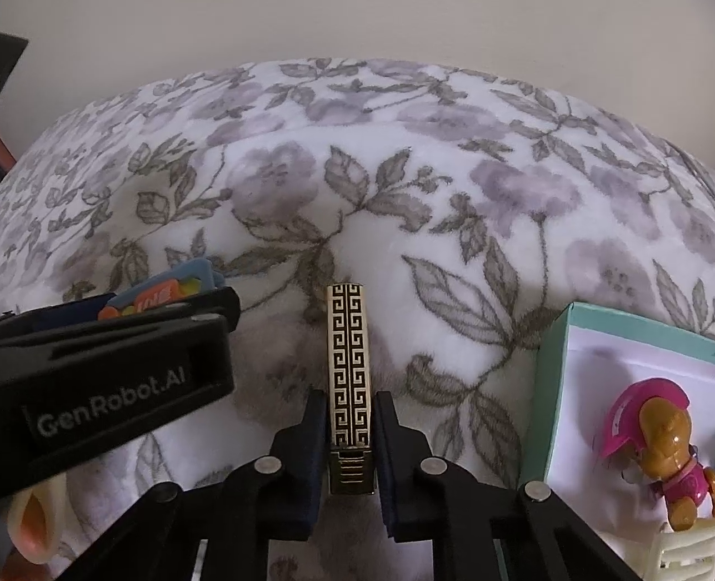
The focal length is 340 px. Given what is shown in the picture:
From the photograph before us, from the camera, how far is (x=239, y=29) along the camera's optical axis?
29.5 centimetres

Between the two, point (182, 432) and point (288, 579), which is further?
point (182, 432)

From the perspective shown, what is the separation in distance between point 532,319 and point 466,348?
0.116ft

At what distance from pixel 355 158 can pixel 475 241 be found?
9.2 cm

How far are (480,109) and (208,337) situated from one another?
24.8cm

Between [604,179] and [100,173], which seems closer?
[604,179]

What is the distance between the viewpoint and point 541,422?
0.337 feet

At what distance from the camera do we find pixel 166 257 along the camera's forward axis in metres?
0.182

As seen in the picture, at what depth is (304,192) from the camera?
0.632ft

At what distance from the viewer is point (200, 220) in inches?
7.59

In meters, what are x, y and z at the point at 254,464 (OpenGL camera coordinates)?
(-0.025, -0.043, -0.074)

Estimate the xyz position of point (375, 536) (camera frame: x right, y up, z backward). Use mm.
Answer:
(8, -91, -104)

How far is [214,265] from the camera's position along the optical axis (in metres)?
0.173

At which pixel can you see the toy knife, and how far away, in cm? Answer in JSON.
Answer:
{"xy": [162, 294], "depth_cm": 13.9}

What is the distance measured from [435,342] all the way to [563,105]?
251mm

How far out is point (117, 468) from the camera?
0.121 m

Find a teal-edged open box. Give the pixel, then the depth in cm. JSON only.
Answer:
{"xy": [556, 391], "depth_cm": 9.6}

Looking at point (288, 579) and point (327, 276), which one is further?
point (327, 276)

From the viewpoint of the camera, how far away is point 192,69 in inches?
13.85
